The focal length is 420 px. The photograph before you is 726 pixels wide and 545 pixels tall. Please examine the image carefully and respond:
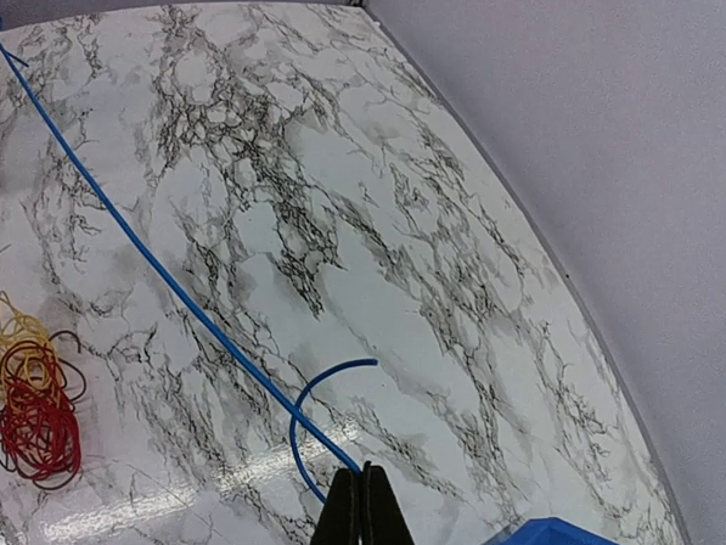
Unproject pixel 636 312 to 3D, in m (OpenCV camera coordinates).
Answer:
(0.334, 0.048, 0.436)

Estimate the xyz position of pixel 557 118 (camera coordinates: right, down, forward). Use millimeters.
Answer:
(250, -197, 475)

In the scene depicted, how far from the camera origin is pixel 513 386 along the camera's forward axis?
388mm

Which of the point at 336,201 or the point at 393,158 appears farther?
the point at 393,158

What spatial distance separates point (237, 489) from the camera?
259 millimetres

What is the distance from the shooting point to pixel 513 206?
528mm

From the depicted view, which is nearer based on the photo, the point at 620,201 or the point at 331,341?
the point at 331,341

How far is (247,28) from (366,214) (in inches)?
14.07

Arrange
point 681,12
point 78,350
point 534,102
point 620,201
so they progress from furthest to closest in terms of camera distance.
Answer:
point 534,102 > point 620,201 > point 681,12 > point 78,350

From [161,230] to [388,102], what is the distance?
35.3cm

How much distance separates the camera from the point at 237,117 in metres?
0.429

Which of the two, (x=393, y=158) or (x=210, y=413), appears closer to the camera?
(x=210, y=413)

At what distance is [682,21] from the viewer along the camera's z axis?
0.298m

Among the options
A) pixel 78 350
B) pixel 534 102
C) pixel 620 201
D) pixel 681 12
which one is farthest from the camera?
pixel 534 102

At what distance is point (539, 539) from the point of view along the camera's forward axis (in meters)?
0.257

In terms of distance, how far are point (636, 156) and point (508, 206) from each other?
0.596 feet

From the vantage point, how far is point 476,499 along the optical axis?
316mm

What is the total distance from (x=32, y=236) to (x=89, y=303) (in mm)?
89

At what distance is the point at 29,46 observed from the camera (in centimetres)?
37.3

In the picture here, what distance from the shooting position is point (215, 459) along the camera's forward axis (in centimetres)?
26.5

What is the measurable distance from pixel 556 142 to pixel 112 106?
0.534 m

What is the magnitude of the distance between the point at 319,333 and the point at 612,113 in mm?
411

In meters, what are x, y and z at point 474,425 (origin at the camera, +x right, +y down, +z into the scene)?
(0.101, 0.137, 0.352)
